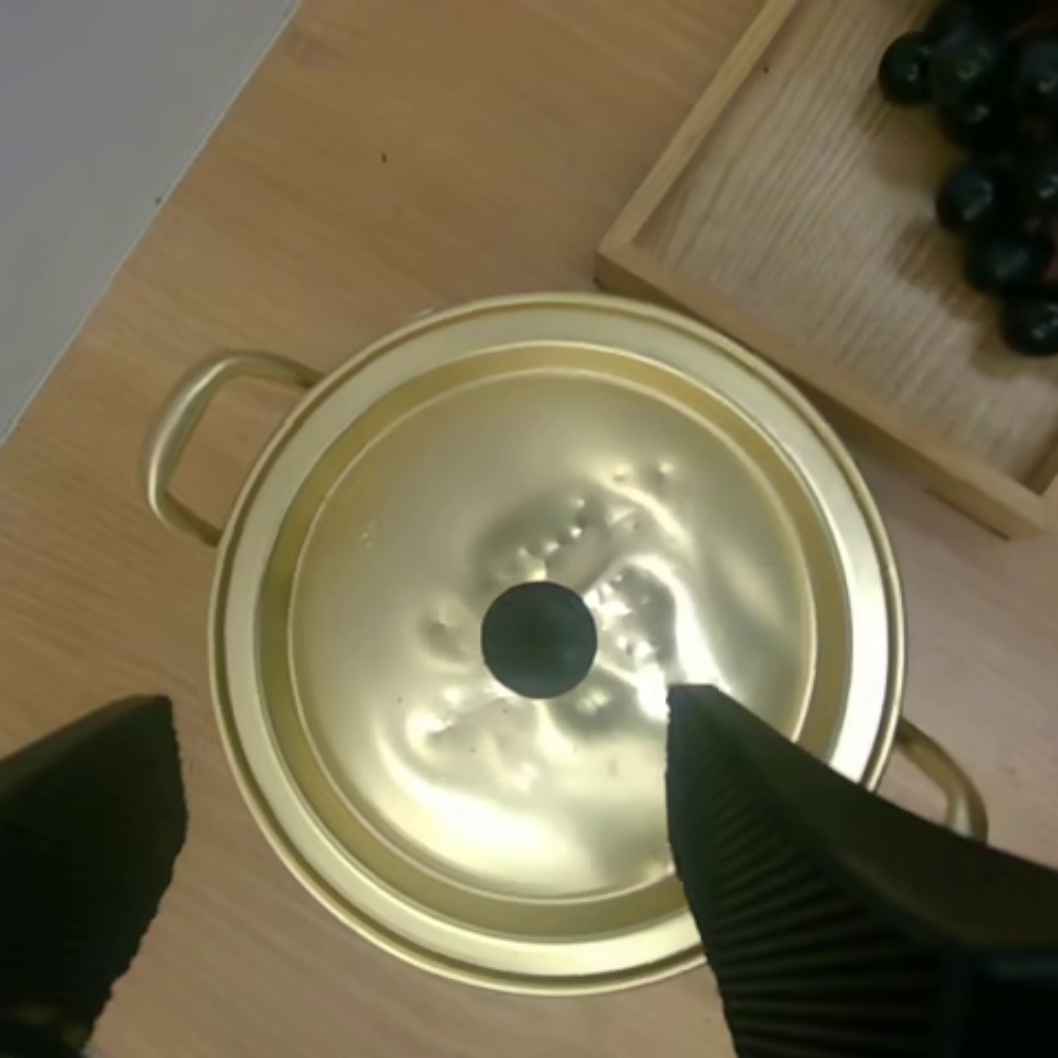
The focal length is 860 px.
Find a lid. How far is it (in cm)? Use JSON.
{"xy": [543, 512], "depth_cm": 21.2}
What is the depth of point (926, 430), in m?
0.255
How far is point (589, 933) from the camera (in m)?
0.208
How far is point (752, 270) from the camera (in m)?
0.278
